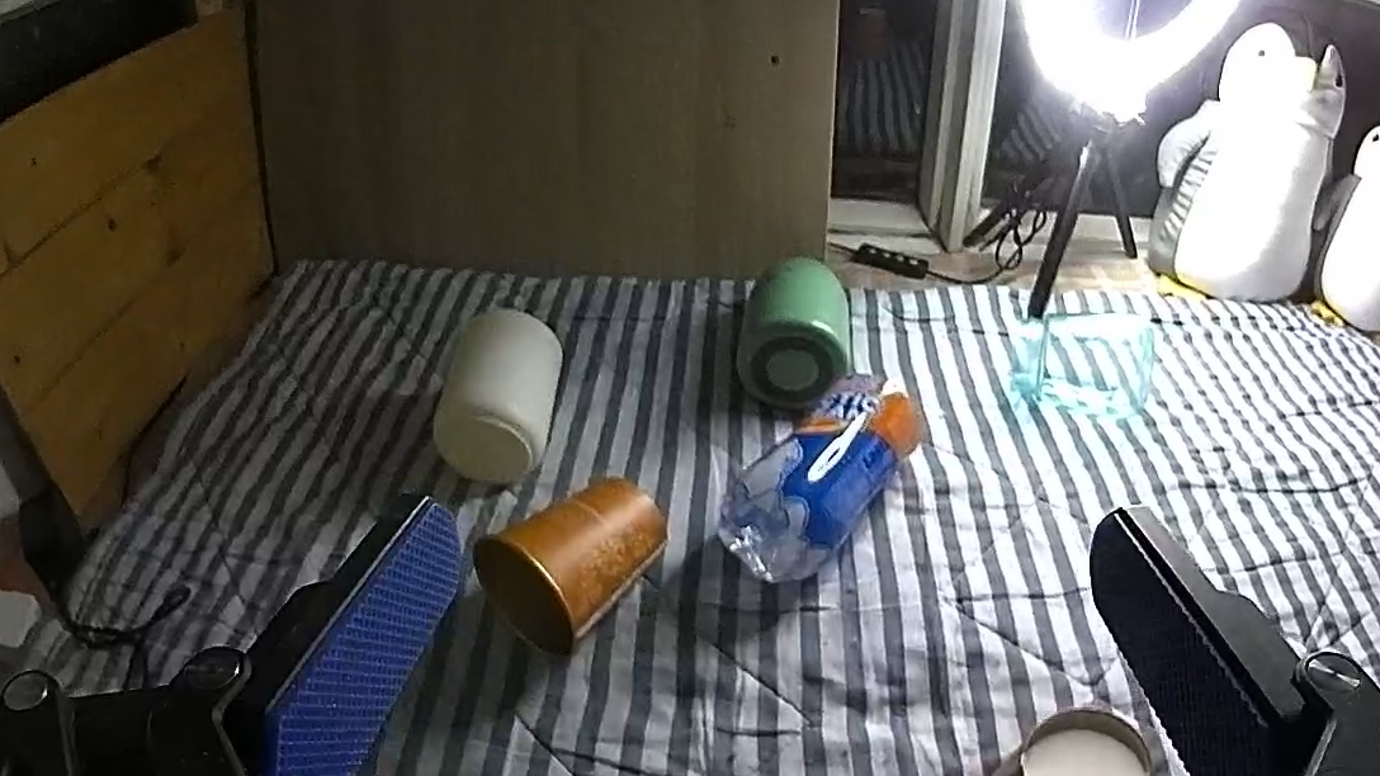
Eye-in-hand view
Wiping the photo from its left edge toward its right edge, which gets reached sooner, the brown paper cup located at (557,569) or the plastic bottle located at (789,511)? the brown paper cup
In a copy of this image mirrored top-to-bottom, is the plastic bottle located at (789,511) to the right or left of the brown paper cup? right
